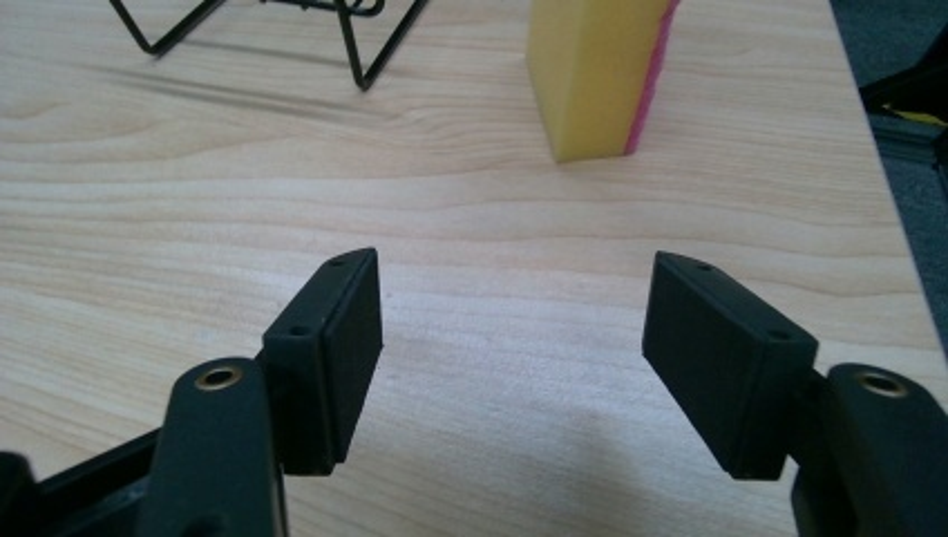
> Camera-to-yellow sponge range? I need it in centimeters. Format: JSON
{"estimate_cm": 14.5}
